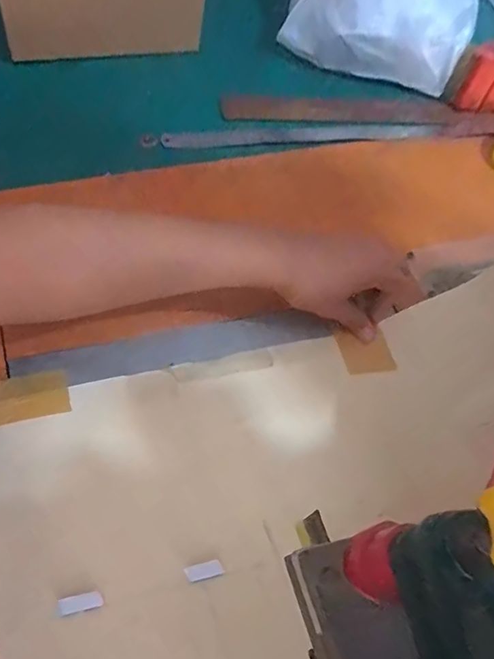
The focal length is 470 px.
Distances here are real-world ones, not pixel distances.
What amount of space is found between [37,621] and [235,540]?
0.170m

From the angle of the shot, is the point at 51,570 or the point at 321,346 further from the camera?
the point at 321,346

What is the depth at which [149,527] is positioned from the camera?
36.1 cm

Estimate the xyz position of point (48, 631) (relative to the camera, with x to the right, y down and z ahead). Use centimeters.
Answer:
(-15.0, 23.1, 30.5)

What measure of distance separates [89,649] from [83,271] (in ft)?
0.939

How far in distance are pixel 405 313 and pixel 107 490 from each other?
0.339 m

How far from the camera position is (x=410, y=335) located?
0.503 meters

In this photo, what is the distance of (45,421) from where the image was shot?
39.4 centimetres

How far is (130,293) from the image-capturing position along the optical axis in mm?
382

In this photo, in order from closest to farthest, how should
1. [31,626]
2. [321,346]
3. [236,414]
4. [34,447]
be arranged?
1. [31,626]
2. [34,447]
3. [236,414]
4. [321,346]

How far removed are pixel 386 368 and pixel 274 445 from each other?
0.475ft

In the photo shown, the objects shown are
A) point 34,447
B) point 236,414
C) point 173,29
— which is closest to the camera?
point 34,447

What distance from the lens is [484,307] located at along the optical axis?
0.475 m

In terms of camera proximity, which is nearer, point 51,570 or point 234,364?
point 51,570

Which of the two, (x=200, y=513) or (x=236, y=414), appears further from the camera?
(x=236, y=414)

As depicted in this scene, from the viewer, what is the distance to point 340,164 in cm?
68.8

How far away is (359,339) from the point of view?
20.14 inches

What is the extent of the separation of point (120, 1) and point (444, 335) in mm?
623

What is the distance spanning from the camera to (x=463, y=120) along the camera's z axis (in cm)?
77.8

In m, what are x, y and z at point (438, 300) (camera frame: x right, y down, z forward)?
(0.178, -0.018, 0.507)

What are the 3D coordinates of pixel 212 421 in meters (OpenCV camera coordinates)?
(-0.032, 0.087, 0.423)

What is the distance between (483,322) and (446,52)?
0.428 metres

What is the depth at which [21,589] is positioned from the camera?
312mm
